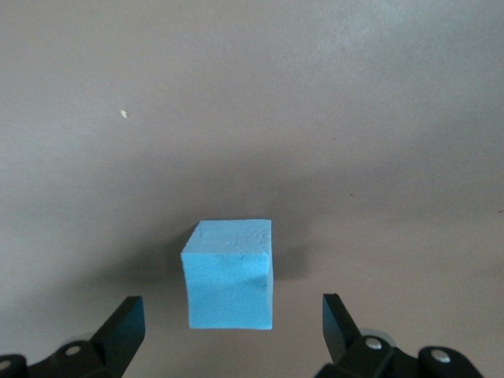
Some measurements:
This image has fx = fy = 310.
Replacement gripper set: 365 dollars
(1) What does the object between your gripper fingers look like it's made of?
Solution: Foam
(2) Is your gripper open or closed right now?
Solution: Open
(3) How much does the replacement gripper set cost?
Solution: 365 dollars
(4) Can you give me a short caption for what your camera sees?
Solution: A light blue block sits on a plain grey surface between two black gripper fingers.
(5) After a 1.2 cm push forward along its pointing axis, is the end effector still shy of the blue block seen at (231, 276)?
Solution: yes
